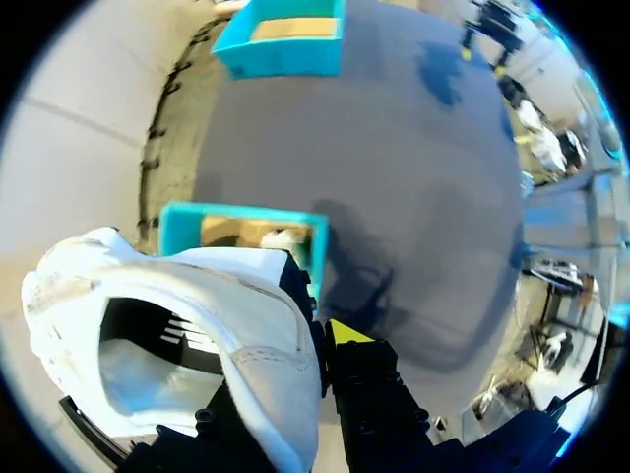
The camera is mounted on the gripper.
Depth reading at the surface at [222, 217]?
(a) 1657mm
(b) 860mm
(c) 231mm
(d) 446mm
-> (d)
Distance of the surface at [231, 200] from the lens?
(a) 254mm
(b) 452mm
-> (b)
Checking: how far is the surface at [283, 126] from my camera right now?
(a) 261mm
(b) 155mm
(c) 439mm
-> (c)
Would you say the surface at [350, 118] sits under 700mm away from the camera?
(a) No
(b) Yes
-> (b)
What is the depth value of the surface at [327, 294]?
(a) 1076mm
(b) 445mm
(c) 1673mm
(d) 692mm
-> (b)
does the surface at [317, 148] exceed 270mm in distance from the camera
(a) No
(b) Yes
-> (b)
